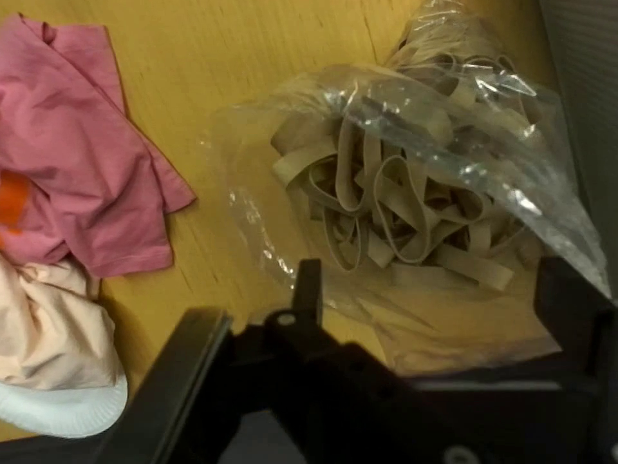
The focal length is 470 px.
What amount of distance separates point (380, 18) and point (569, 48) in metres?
0.129

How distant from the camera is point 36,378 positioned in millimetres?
461

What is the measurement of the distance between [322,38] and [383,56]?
0.048m

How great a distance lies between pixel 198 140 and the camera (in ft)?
1.332

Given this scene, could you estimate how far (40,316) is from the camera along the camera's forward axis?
447mm

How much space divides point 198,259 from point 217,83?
16.8 cm

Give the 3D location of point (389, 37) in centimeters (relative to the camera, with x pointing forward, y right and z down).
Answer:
(34.0, 5.9, -14.2)

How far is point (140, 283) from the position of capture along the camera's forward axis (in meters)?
0.487

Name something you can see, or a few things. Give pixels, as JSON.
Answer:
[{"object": "plastic bag", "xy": [446, 158]}]

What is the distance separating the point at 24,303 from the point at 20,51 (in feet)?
0.699

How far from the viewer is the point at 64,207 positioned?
1.297 ft

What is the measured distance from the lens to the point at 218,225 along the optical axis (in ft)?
1.447

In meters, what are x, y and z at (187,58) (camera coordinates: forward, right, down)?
(0.376, -0.094, -0.135)

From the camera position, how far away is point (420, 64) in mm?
260

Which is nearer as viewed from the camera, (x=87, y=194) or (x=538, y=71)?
(x=538, y=71)

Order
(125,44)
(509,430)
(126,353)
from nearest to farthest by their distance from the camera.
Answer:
(509,430), (125,44), (126,353)

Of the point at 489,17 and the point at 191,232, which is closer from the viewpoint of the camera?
the point at 489,17

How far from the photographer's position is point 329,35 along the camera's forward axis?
1.141ft
